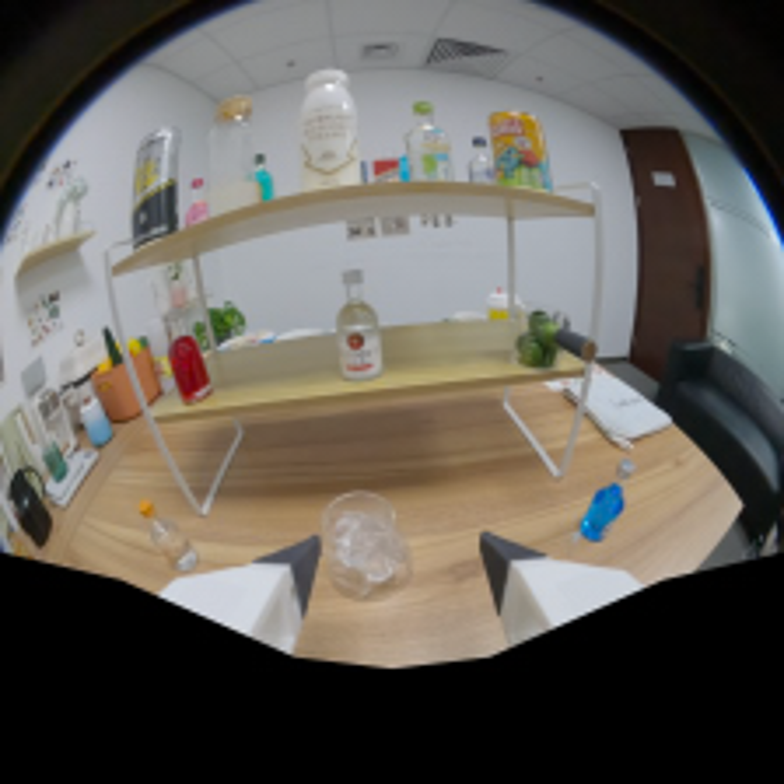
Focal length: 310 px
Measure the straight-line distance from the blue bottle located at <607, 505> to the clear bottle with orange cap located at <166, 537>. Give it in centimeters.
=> 45.3 cm
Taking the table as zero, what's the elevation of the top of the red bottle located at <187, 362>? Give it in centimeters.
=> 22.8 cm
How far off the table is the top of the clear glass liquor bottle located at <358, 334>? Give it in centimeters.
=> 24.9 cm
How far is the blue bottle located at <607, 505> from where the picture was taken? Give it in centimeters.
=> 23.5 cm
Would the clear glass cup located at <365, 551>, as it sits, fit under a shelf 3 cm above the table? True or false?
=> false
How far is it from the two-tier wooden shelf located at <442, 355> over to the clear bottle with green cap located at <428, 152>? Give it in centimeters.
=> 20.9 cm
